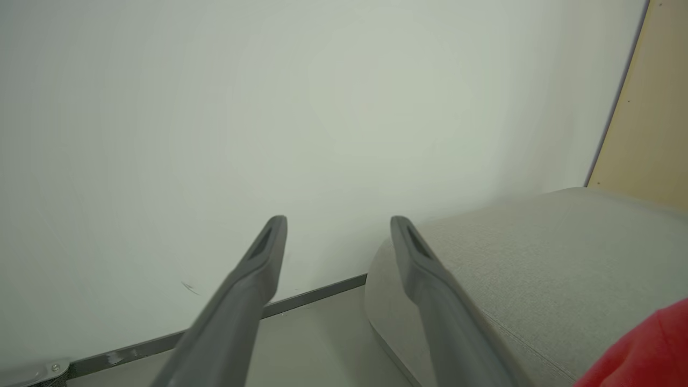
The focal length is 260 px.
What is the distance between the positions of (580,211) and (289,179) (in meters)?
0.819

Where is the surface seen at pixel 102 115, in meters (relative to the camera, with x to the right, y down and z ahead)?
(-0.475, -0.174, 0.490)

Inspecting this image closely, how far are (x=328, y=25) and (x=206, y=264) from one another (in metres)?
0.674

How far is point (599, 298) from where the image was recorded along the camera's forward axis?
398mm

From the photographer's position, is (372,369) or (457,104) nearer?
(372,369)

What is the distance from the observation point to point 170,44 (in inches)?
19.59

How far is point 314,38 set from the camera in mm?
608

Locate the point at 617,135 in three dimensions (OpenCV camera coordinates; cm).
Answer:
(148.0, -37.0, 132.5)

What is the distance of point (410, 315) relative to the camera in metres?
0.527

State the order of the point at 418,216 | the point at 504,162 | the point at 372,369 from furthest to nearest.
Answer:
the point at 504,162 → the point at 418,216 → the point at 372,369

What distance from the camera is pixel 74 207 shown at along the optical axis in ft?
1.688

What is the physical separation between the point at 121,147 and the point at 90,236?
21.3cm

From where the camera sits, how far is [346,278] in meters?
0.941

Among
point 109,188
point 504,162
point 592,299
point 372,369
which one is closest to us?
point 592,299

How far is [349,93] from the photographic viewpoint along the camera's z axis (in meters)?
0.695

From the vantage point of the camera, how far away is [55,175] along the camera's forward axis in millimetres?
484

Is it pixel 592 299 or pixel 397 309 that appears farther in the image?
pixel 397 309

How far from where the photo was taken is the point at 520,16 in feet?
2.797

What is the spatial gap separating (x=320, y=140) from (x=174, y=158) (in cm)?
35.0

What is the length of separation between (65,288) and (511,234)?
101.5 centimetres

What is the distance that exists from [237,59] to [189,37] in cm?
9.6

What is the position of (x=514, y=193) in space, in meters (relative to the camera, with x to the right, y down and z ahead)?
(0.799, -0.049, 1.206)
